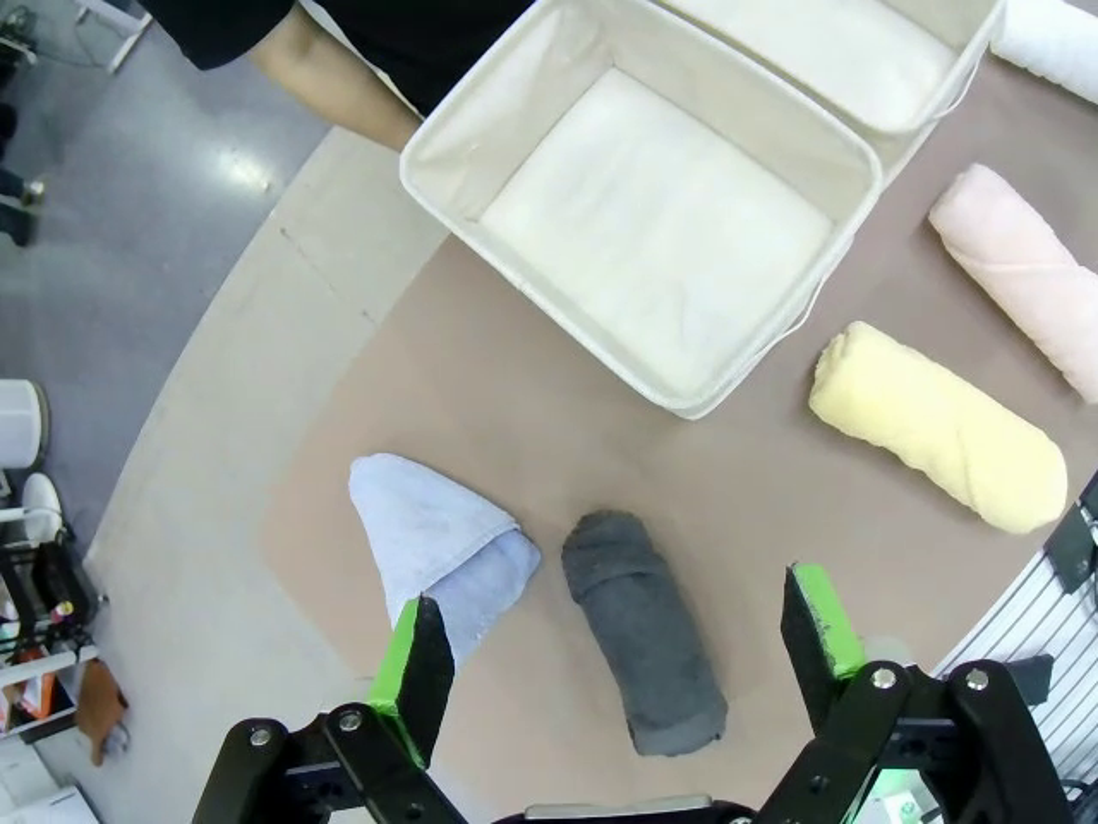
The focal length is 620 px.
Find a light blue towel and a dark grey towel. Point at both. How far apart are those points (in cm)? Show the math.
Light blue towel: pixel (443, 541), depth: about 46.4 cm
Dark grey towel: pixel (623, 584), depth: about 44.6 cm
Difference in the image plane: about 13.8 cm
Depth difference = 46.4 - 44.6 = 1.8 cm
Straight-line distance = sqrt(difference in the image plane^2 + depth difference^2) = sqrt(13.8^2 + 1.8^2) = 13.9 cm
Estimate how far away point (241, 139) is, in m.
1.739
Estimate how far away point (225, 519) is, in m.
1.713
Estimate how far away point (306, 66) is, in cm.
49.6
